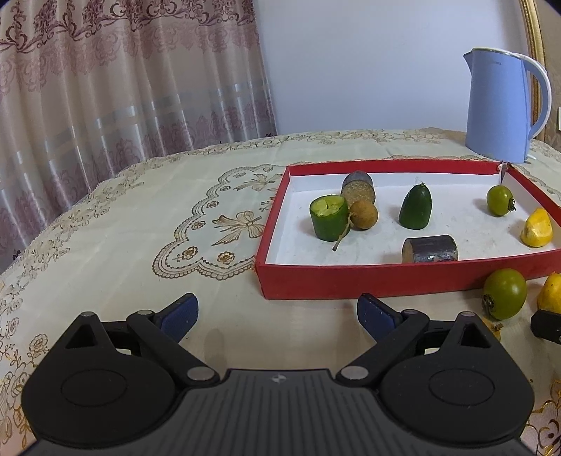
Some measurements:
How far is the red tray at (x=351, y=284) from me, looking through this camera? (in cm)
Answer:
16.2 centimeters
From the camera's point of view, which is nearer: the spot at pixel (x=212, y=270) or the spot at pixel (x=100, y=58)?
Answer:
the spot at pixel (x=212, y=270)
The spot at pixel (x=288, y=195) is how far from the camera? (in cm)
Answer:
29.8 centimeters
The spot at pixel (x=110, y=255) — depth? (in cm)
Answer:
26.9 centimeters
